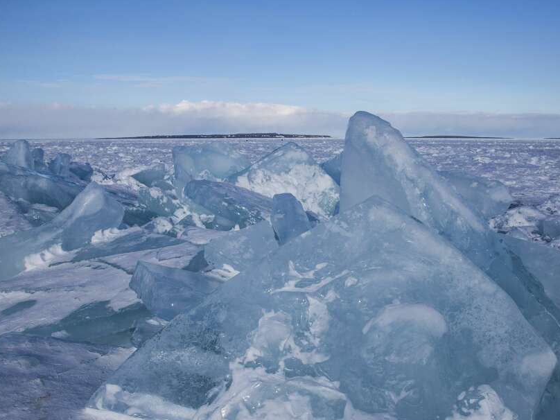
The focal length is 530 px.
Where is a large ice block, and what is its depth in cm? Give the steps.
Position in the image: (341, 342)
Edge pixels: (101, 388), (524, 321)
Size in the image = sqrt((524 - 101)**2 + (388 - 321)**2) = 428 px
True size ~ 140.0 cm
Distance from the camera = focal length * true size / size in the image = 530 * 140.0 / 428 = 173.4 cm
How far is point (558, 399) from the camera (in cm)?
172.4
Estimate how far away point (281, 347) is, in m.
1.771
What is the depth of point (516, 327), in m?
1.688
